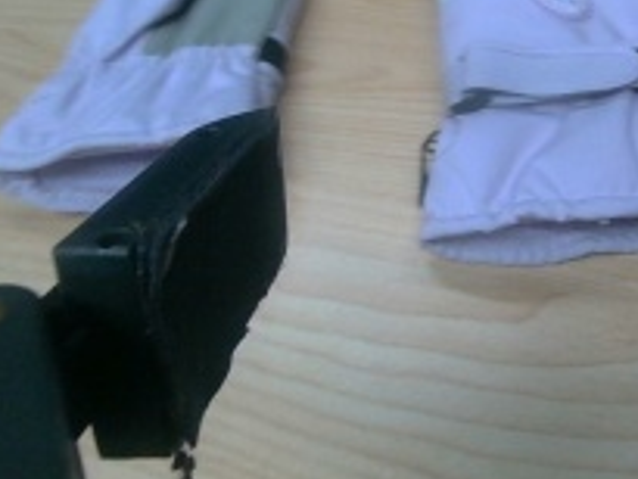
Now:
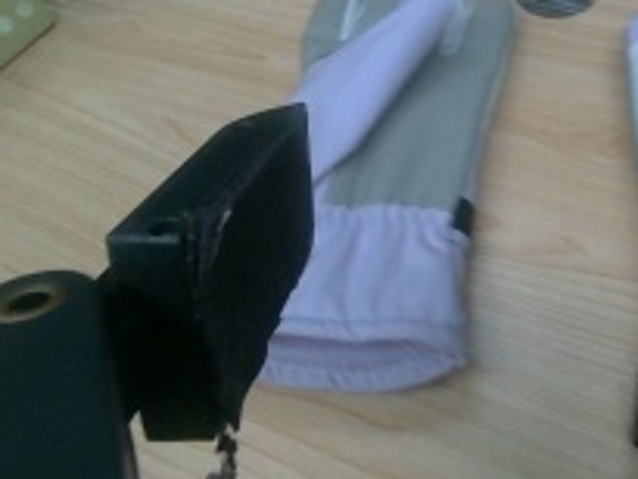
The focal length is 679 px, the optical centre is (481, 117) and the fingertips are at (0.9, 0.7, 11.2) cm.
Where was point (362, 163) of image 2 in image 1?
[180, 23]
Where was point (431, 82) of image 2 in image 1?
out of view
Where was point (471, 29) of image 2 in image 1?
out of view
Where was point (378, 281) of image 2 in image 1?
[180, 100]
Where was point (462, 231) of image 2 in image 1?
[272, 66]
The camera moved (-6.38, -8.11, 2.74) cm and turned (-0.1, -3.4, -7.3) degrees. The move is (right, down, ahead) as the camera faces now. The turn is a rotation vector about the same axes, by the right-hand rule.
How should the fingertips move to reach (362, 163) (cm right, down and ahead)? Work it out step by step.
Same point in image 1: (180, 23)
Lens distortion: small
Corrected for the turn = (180, 23) rotated by (0.1, 3.4, 7.3) degrees = (241, -10)
Parallax in y = -10 - 163 = -173 px
Pixels from centre = -10 - 117 = -127 px
Depth = (focal length * move down - pixels from centre * move ahead) / parallax = (679 * (-8.11) - (-127) * 2.74) / (-173) = (-5506.69 - (-347.98)) / (-173) = -5158.71 / (-173) = 29.8 cm
Right of the camera = (x - centre x) * depth / focal length = (362 - 481) * 29.8 / 679 = -5.2 cm
Down from the camera = (y - centre y) * depth / focal length = (163 - 117) * 29.8 / 679 = 2.0 cm
Offset = (right, down, depth) - fingertips = (-5.2, 2.0, 29.8) - (0.9, 0.7, 11.2) = (-6.1, 1.3, 18.6) cm
Would the fingertips close on that exact spot? no
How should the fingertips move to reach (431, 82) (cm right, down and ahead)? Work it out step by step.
Same point in image 1: out of view, so can't triangulate
Depth by eye ~ 32.6 cm
Right of the camera = (x - centre x) * depth / focal length = (431 - 481) * 32.6 / 679 = -2.4 cm
Down from the camera = (y - centre y) * depth / focal length = (82 - 117) * 32.6 / 679 = -1.7 cm
Offset = (right, down, depth) - fingertips = (-2.4, -1.7, 32.6) - (0.9, 0.7, 11.2) = (-3.3, -2.4, 21.4) cm
Would the fingertips close on that exact spot? no
